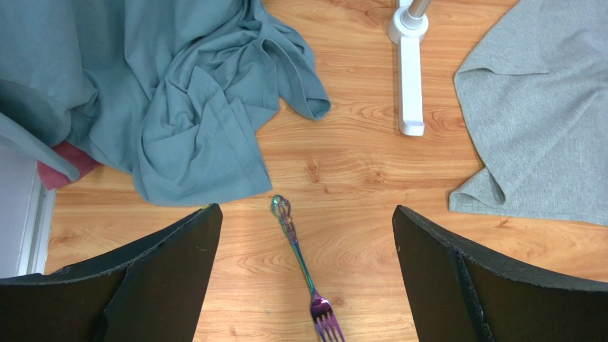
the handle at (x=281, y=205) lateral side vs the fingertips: left
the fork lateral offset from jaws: 0.017m right
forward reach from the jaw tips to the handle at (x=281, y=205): 0.148m
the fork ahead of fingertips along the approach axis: 0.031m
